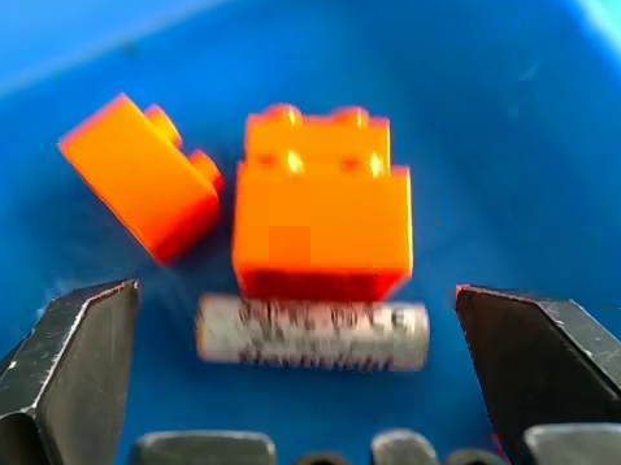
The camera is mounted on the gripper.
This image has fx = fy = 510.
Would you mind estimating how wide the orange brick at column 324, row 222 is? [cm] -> 3.3 centimetres, roughly.
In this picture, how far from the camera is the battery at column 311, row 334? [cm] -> Around 10.8 centimetres.
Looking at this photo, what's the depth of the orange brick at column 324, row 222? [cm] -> 9.8 centimetres, roughly.
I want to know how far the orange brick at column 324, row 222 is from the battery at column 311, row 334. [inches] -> It comes to 1.0 inches.
